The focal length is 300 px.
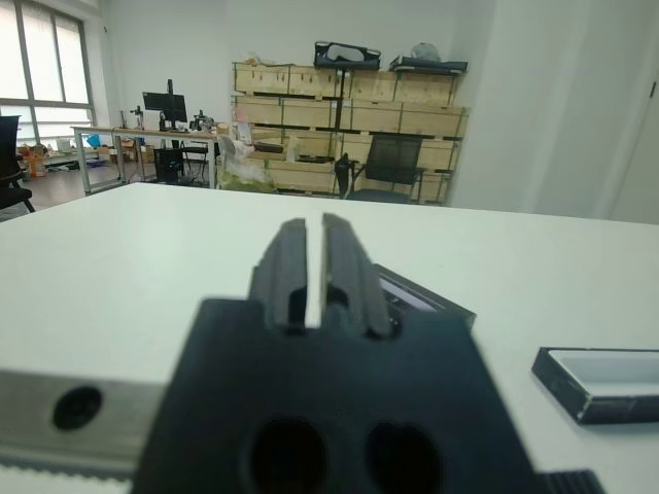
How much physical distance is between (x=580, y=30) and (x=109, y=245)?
3207 mm

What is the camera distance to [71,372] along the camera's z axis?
0.181m

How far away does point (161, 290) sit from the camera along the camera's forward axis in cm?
27.9

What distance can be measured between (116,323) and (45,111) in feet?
16.164

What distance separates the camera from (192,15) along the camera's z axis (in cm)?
323.9

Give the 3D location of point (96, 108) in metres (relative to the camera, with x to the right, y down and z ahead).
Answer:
(-2.827, -1.852, 3.965)

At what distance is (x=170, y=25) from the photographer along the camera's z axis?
3299 mm

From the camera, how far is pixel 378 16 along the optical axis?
2.891 metres

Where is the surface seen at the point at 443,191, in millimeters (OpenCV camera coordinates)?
(1188, -518, 2742)

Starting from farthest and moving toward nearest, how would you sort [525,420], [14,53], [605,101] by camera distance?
[14,53]
[605,101]
[525,420]

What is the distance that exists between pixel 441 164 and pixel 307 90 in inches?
54.81

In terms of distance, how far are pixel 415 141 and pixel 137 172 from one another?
3105mm

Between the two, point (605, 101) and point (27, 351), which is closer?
point (27, 351)

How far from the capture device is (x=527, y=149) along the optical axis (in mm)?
2403

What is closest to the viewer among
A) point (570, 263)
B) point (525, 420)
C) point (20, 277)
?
point (525, 420)

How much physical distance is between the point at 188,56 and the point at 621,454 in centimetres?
420.8

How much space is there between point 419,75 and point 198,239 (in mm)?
3005

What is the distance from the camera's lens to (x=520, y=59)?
2249 millimetres

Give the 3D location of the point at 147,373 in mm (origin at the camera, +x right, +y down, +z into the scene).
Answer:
(-100, 76, 185)

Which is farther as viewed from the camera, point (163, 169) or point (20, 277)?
point (163, 169)

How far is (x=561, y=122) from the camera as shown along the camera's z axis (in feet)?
7.477

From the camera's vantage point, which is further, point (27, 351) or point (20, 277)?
point (20, 277)

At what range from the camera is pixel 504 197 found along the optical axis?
254.1 centimetres
